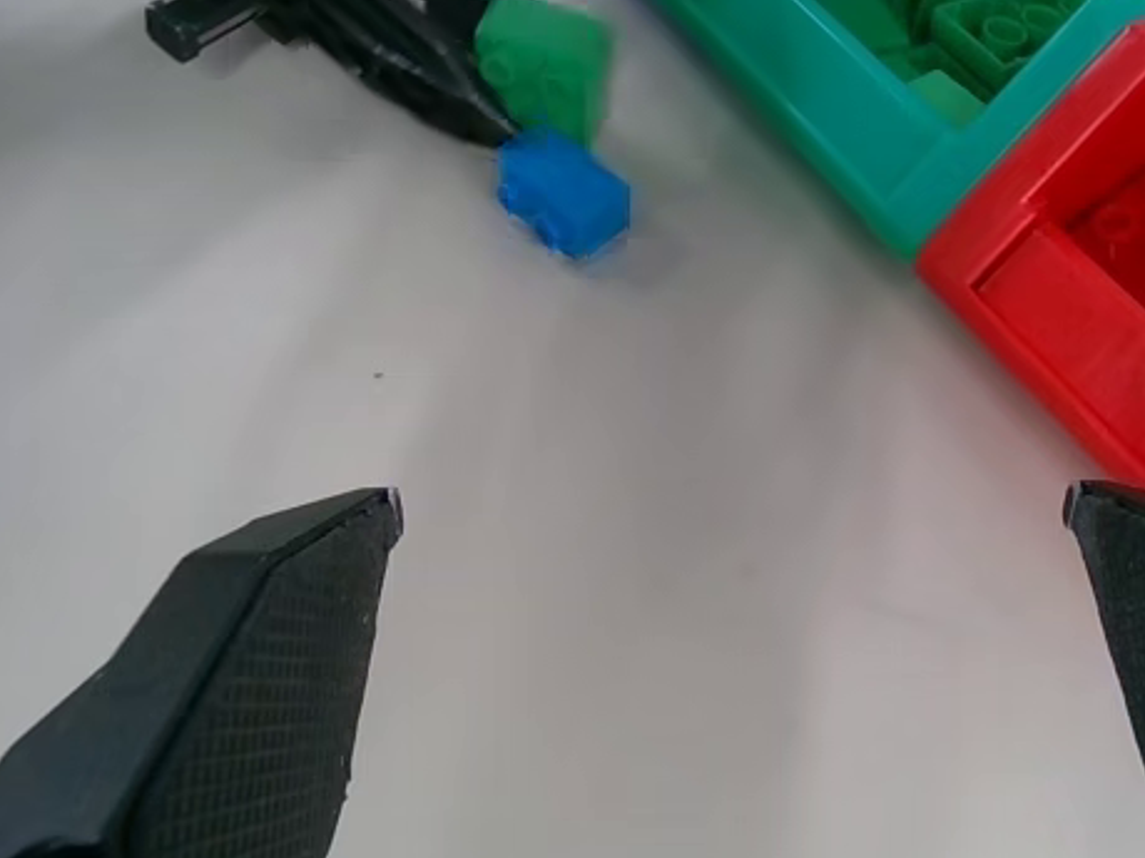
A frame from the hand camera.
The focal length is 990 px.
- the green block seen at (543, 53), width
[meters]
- Looks like 0.035 meters.
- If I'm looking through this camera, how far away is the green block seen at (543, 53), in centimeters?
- Its depth is about 24.7 centimeters.
